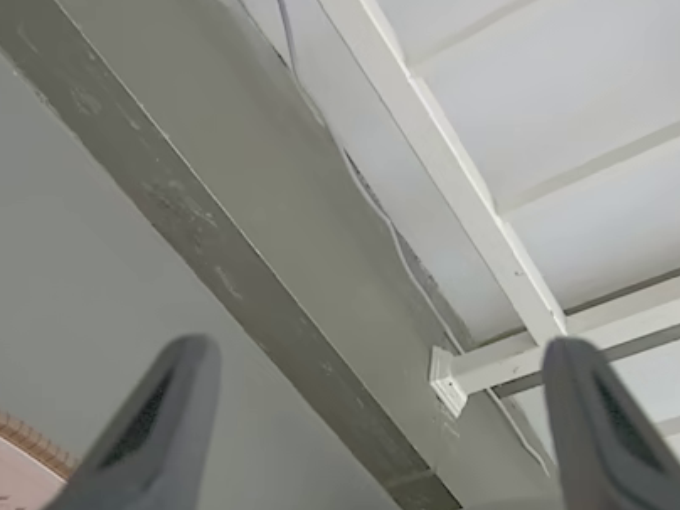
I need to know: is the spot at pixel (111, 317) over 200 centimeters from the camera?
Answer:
no
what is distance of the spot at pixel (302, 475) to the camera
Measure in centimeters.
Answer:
Estimated at 85.1 centimeters.
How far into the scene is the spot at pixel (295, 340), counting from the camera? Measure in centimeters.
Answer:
About 86.7 centimeters from the camera.
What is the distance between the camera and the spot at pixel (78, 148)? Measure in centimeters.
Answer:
The camera is 76.1 centimeters from the spot at pixel (78, 148).
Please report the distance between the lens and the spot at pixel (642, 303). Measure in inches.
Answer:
That's 37.6 inches.
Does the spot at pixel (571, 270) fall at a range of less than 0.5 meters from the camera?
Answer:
no
